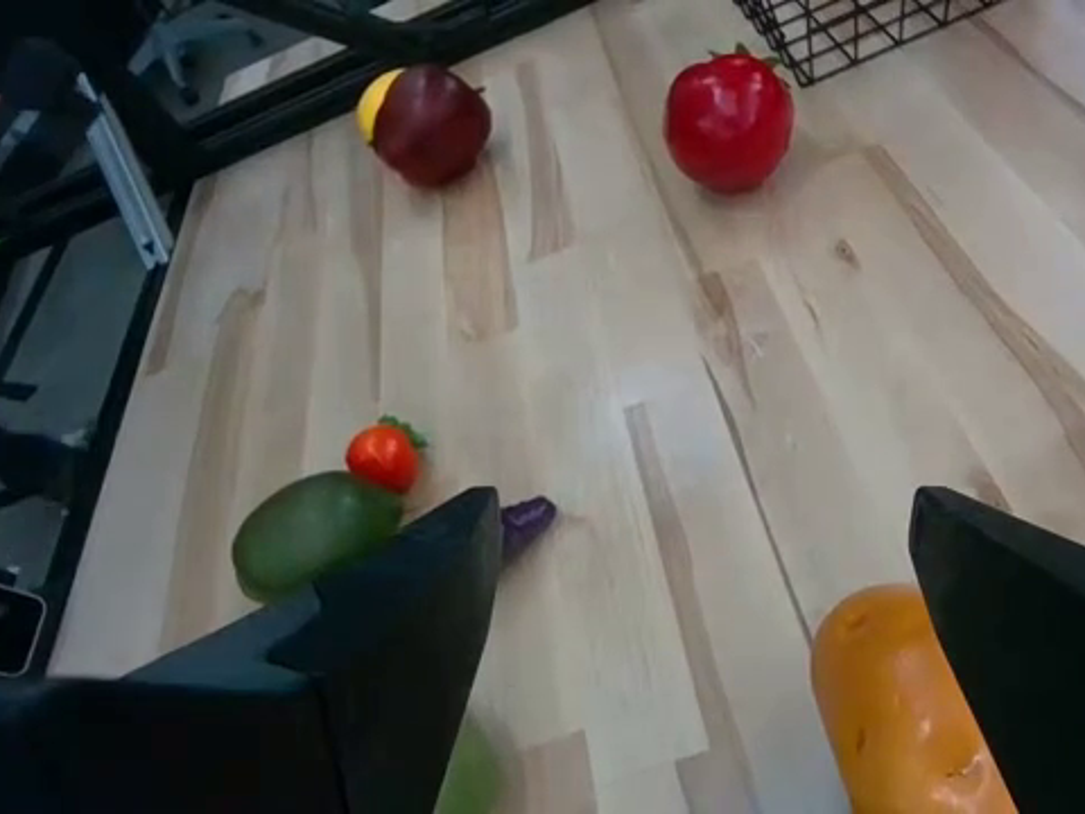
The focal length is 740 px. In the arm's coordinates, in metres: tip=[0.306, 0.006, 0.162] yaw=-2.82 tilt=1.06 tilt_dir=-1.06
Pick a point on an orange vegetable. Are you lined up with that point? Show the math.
Orange vegetable: at (916, 765)
Going straight down, the gripper lands at: (840, 734)
Error right in the image ≈ 0.018 m
Error up in the image ≈ -0.011 m
Image right, in the arm's axes = (cos(yaw), sin(yaw)) = (cos(-2.82), sin(-2.82)) = (-0.949, -0.316)
Image up, in the arm's axes = (-sin(yaw), cos(yaw)) = (0.316, -0.949)
Move = error right × image right + error up × image up = 0.018 × (-0.949, -0.316) + (-0.011) × (0.316, -0.949) = (-0.021, 0.005) m
New position = tip + move = (0.306, 0.006) + (-0.021, 0.005) = (0.285, 0.011) m
Length of the move = √((-0.021)² + 0.005²) = 0.022 m
Lined up (within 0.02 m)? 0.022 ≥ 0.02, so no
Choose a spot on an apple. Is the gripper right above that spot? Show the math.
Apple: at (423, 116)
Going straight down, the gripper lands at: (840, 734)
Error right in the image ≈ -0.201 m
Error up in the image ≈ 0.377 m
Image right, in the arm's axes = (cos(yaw), sin(yaw)) = (cos(-2.82), sin(-2.82)) = (-0.949, -0.316)
Image up, in the arm's axes = (-sin(yaw), cos(yaw)) = (0.316, -0.949)
Move = error right × image right + error up × image up = -0.201 × (-0.949, -0.316) + 0.377 × (0.316, -0.949) = (0.310, -0.294) m
New position = tip + move = (0.306, 0.006) + (0.310, -0.294) = (0.616, -0.288) m
Length of the move = √(0.310² + (-0.294)²) = 0.427 m
Lined up (within 0.02 m)? 0.427 ≥ 0.02, so no
